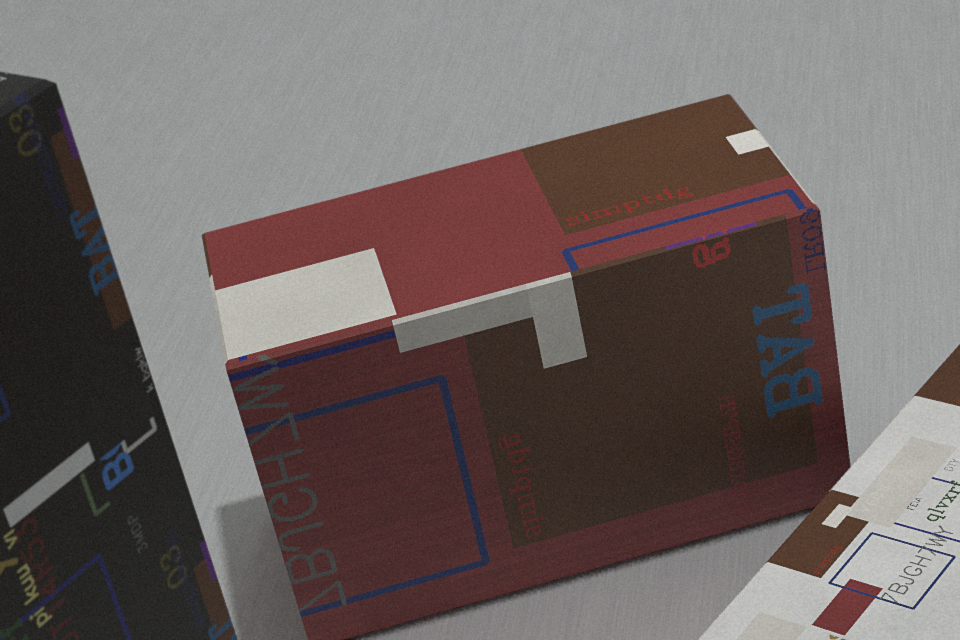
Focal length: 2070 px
Distance of the box located at [532, 364] from camera < 80 centimetres? Return a boolean.
True
Need depth of pixel [497, 473] from the camera. Measure in centimetres. Roughly is fine.
44 centimetres
Need depth of pixel [455, 276] from the camera. Measure in centimetres. Roughly is fine.
43 centimetres
Along the viewing direction, how far away is pixel [555, 376] (centimetres)? Roughly is fine.
43 centimetres
What's the distance from my viewpoint to pixel [809, 353] (centimetres)? Roughly is fine.
44 centimetres
